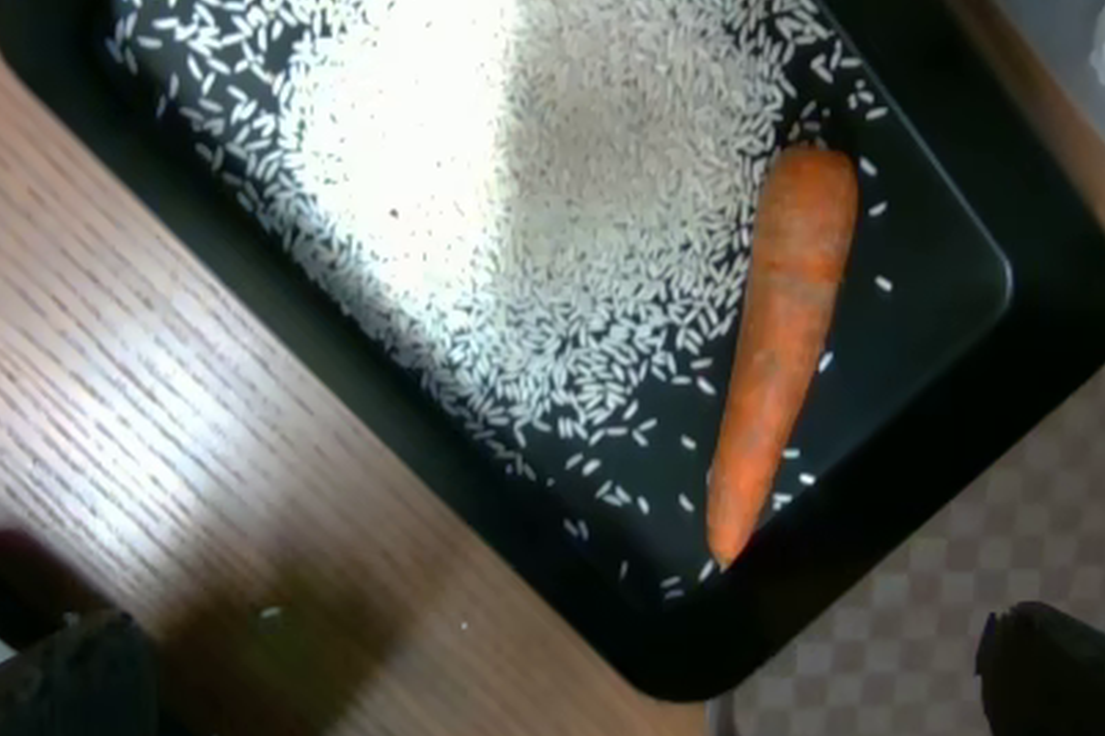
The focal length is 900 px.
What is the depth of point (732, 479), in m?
0.273
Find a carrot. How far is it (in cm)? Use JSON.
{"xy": [779, 339], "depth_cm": 25.9}
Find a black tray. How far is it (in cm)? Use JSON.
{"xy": [1065, 295], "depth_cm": 27.3}
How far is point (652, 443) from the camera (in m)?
0.284
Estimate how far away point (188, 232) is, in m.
0.234
